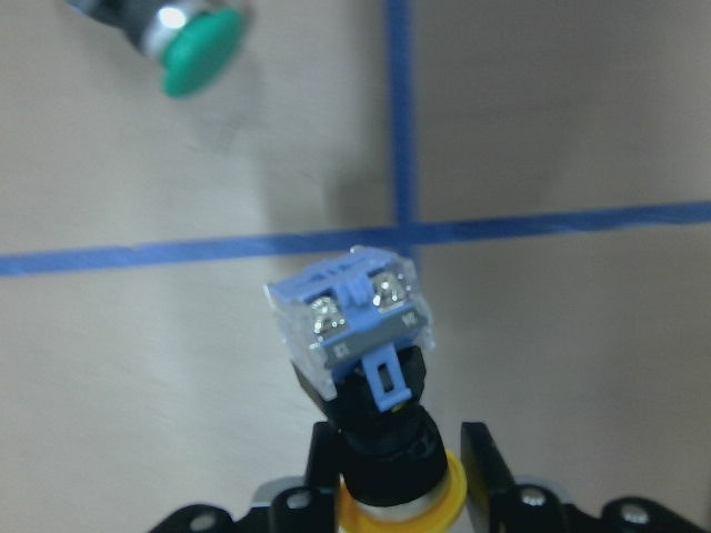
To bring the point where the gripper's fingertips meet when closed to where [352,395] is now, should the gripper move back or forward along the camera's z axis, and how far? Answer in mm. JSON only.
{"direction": "back", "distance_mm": 36}

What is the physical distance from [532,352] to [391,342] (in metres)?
0.142

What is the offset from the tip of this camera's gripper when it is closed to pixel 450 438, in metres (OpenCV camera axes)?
(0.033, 0.026, 0.094)

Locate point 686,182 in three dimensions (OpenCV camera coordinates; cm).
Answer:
(14.1, -3.7, 22.2)

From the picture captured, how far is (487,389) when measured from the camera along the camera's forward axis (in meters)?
0.247

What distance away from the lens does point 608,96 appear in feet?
0.690

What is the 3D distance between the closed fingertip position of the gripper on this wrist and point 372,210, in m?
0.103

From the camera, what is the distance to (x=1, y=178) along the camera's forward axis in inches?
8.34

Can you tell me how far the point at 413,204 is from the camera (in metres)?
0.221

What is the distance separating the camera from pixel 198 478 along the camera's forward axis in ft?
0.841

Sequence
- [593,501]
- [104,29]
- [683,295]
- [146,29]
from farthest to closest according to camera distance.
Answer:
1. [593,501]
2. [683,295]
3. [104,29]
4. [146,29]

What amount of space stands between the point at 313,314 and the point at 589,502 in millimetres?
227

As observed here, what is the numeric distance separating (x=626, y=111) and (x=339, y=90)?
0.118 meters

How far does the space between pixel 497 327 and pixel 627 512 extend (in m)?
0.137

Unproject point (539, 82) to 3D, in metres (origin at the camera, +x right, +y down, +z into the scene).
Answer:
(0.073, -0.075, 0.208)

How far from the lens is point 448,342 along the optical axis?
23.9 centimetres

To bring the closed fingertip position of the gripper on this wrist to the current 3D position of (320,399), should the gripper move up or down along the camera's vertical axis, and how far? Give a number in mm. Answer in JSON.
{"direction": "up", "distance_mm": 25}

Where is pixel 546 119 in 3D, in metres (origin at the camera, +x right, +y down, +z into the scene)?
(0.077, -0.061, 0.212)

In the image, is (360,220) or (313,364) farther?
(360,220)

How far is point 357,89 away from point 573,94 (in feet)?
0.290

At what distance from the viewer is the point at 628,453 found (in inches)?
10.22

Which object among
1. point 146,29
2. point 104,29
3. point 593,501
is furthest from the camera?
point 593,501

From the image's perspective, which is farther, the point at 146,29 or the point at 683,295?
the point at 683,295

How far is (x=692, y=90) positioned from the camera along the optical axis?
0.692ft

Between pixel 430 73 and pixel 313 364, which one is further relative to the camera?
pixel 430 73

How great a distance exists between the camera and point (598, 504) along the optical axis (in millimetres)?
268

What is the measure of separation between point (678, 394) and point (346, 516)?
0.657 ft
